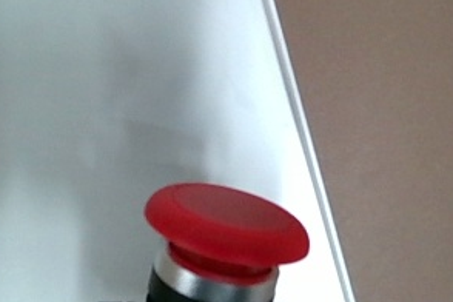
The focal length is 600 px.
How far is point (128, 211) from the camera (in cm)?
22.4
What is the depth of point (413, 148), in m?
0.368
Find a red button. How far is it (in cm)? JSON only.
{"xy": [225, 234], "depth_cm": 13.4}
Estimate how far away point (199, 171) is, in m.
0.224
